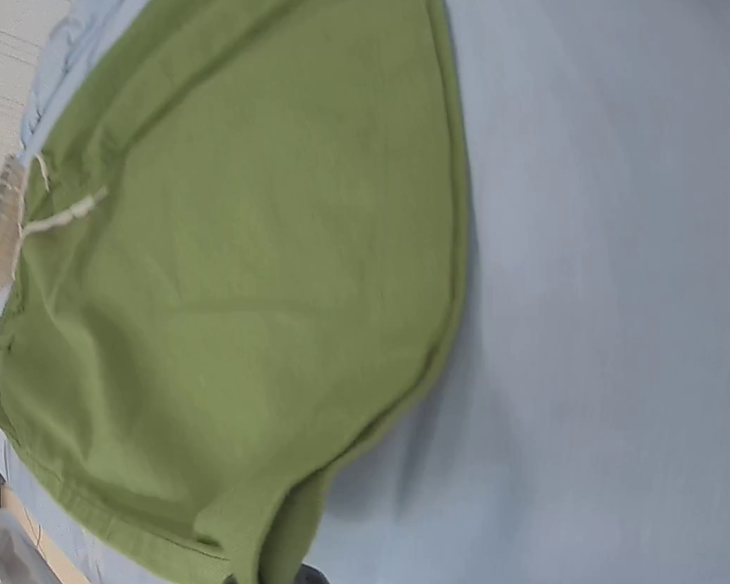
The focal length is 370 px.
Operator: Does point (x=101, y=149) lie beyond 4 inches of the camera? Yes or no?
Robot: yes
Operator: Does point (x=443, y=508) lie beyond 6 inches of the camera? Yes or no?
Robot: no
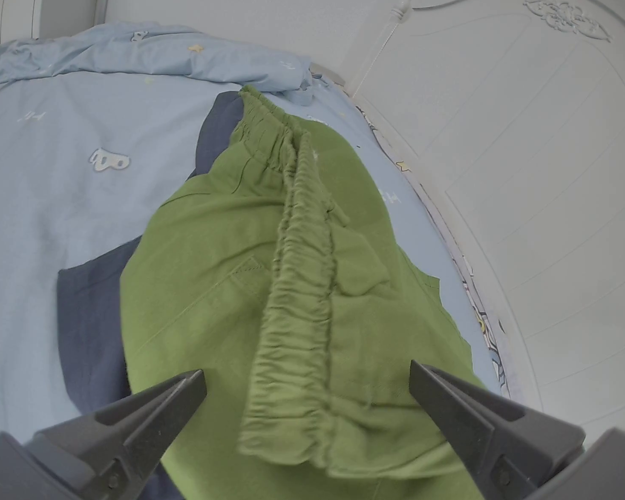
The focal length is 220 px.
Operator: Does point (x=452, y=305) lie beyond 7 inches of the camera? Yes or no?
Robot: yes
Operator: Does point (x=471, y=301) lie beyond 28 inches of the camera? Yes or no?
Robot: no
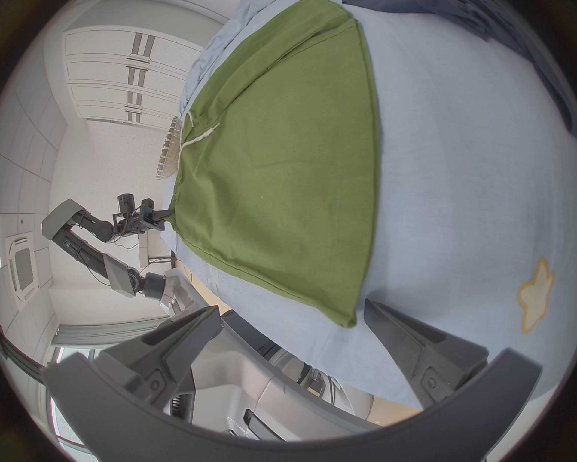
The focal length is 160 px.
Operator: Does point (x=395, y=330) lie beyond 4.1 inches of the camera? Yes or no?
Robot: no
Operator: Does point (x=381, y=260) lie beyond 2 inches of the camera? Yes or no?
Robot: yes
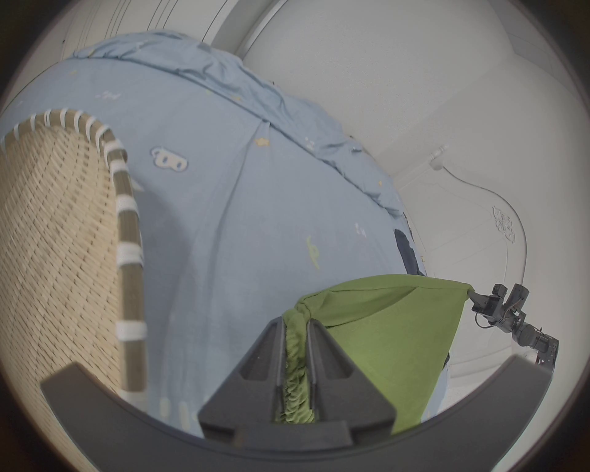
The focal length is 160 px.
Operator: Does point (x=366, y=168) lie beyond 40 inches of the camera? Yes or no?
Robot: no
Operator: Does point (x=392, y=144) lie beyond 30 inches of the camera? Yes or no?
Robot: yes
